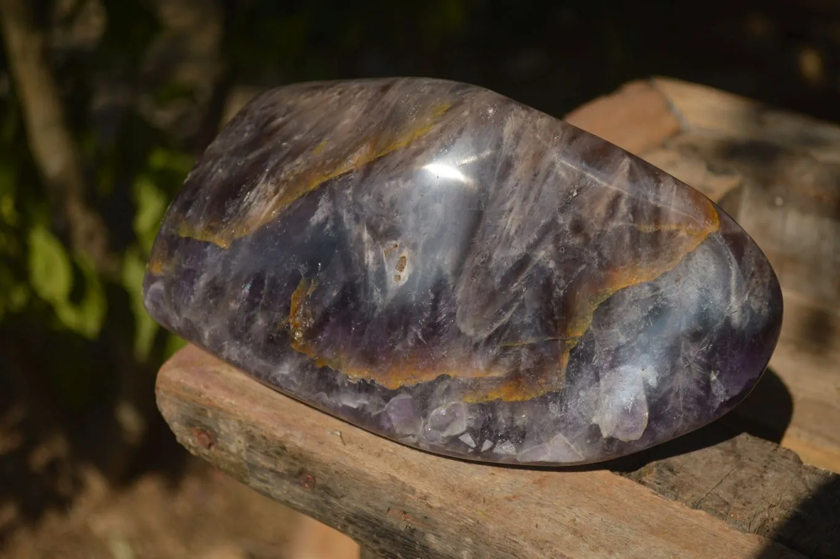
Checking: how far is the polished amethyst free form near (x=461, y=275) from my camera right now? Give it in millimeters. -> The depth at the polished amethyst free form near (x=461, y=275) is 327 mm.
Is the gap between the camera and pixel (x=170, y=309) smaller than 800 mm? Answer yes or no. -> Yes.
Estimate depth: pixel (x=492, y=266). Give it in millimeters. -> In this image, the depth of pixel (x=492, y=266) is roughly 326 mm.
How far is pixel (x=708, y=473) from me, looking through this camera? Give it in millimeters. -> The range from the camera to pixel (x=708, y=473) is 336 mm.
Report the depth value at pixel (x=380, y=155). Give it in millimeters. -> Relative to the camera, pixel (x=380, y=155) sits at a depth of 336 mm.
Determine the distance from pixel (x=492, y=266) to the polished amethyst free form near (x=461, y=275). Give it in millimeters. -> A straight line from pixel (x=492, y=266) to the polished amethyst free form near (x=461, y=275) would be 8 mm long.
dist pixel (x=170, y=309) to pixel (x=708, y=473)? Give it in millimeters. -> distance from pixel (x=170, y=309) to pixel (x=708, y=473) is roughly 144 mm
